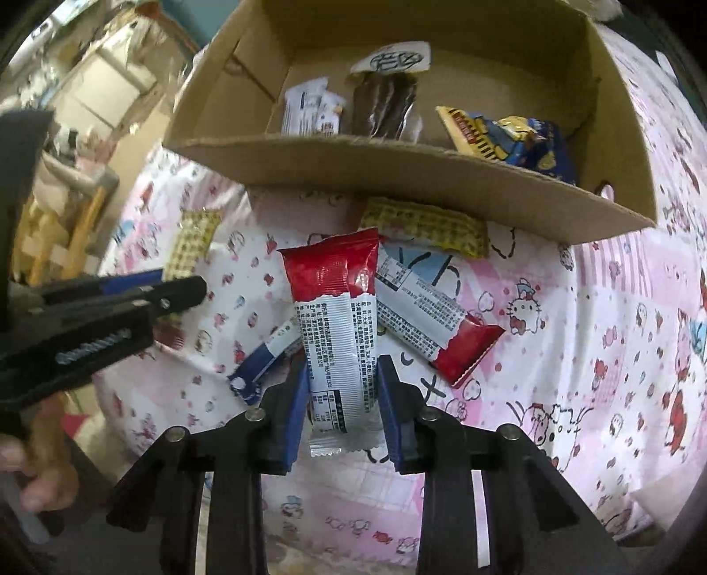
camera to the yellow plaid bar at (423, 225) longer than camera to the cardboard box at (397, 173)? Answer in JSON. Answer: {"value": true}
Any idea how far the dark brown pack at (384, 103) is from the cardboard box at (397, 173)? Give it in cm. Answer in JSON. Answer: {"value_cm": 9.4}
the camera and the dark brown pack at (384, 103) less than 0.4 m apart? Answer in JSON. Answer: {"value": true}
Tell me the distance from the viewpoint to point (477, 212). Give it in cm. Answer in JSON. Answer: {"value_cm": 15.4}
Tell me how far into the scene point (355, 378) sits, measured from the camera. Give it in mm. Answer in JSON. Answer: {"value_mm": 114}
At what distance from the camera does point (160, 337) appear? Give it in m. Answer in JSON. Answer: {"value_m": 0.194}
